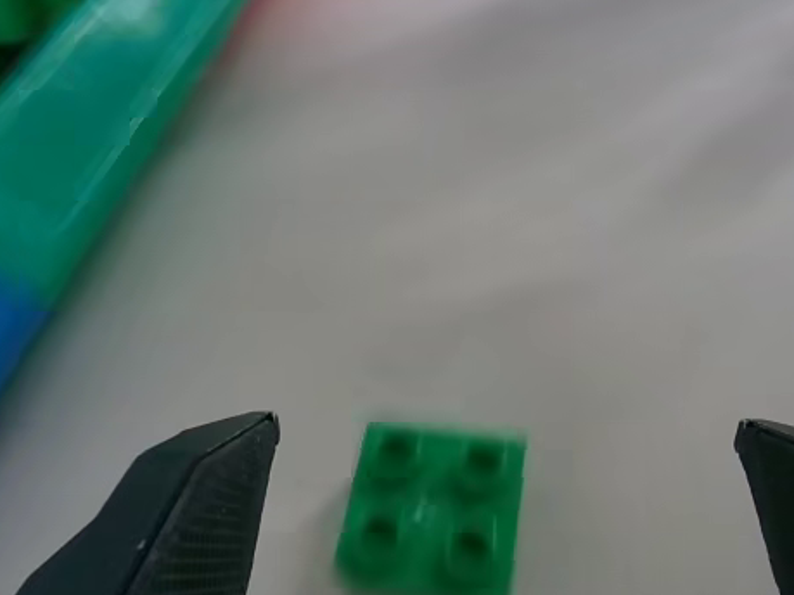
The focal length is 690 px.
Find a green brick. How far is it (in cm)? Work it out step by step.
Location: (433, 511)
Edge pixels: (348, 508), (516, 526)
Size in pixels = √((516 − 348)² + (526 − 508)²) = 169 px
Real size ≈ 3.3 cm
Depth = focal length × real size / size in pixels = 690 × 3.3 / 169 = 13.5 cm
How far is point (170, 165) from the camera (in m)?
0.21
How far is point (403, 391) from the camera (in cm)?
16.1
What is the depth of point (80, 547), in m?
0.06
